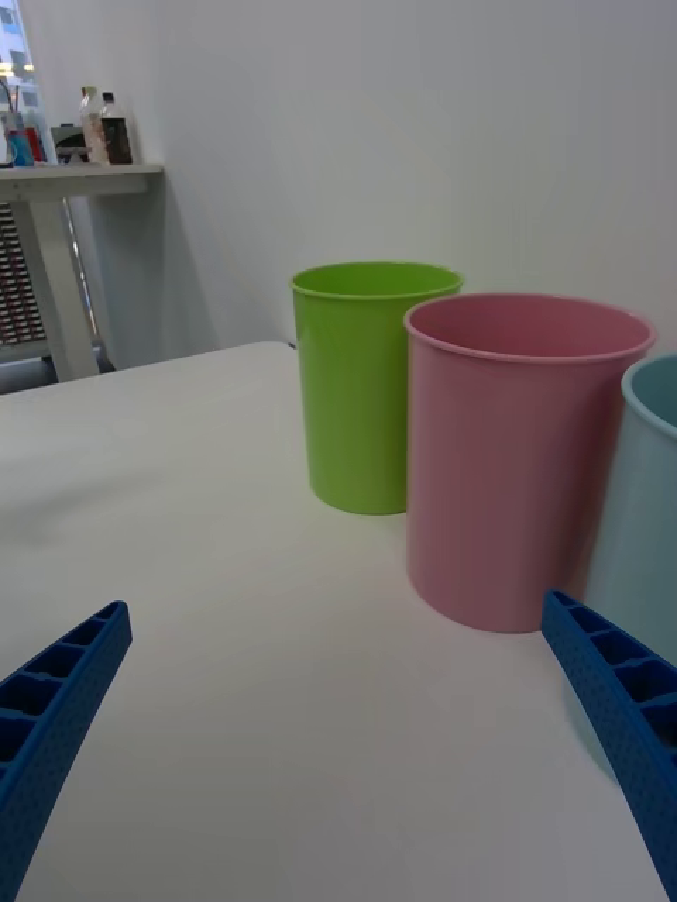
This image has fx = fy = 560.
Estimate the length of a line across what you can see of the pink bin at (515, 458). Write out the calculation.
Physical span ≈ 26.3 cm
Edge pixels: (530, 295), (530, 632)
Apparent span = 632 − 295 = 337 px
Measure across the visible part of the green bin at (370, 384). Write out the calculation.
Physical span ≈ 26.8 cm
Edge pixels: (375, 261), (375, 515)
Apparent span = 515 − 261 = 254 px
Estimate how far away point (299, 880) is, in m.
0.281
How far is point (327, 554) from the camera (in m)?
0.508
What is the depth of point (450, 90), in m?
0.573
